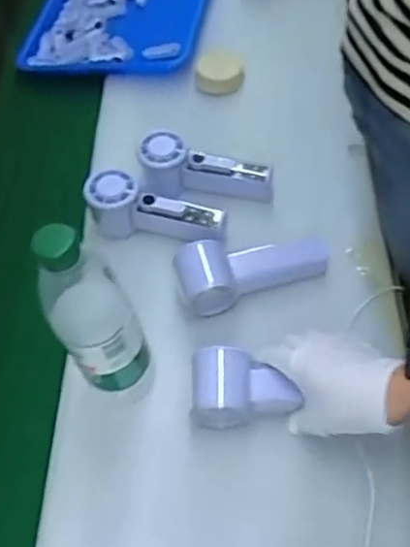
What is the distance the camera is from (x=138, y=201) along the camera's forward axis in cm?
69.0

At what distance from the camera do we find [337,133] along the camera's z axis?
103.0 centimetres

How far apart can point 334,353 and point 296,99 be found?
588 mm

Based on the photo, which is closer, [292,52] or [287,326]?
[287,326]

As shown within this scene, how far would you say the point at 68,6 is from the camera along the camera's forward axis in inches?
38.62

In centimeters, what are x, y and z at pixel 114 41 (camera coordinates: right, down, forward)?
(-12.9, -33.3, 91.6)

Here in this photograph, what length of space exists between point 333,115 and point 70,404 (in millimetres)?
642

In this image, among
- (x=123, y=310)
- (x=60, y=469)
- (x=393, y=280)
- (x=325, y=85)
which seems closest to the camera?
(x=123, y=310)

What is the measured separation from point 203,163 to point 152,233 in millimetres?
96

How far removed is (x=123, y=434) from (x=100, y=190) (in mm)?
255

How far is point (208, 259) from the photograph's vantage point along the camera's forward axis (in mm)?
629

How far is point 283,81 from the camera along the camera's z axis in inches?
39.03

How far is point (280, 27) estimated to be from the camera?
0.982 meters

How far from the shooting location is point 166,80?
34.15 inches

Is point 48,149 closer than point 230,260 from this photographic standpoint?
No

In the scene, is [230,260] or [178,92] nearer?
[230,260]

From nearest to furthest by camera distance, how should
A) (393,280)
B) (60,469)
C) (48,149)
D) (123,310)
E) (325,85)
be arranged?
1. (123,310)
2. (60,469)
3. (393,280)
4. (48,149)
5. (325,85)

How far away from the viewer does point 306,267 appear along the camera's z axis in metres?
0.638

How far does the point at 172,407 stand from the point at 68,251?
241mm

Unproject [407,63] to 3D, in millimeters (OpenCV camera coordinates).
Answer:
(155, -161, 476)

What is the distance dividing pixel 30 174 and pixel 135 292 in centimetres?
22.0

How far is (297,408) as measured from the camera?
556 millimetres

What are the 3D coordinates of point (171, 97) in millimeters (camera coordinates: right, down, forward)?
(-47, -246, 891)
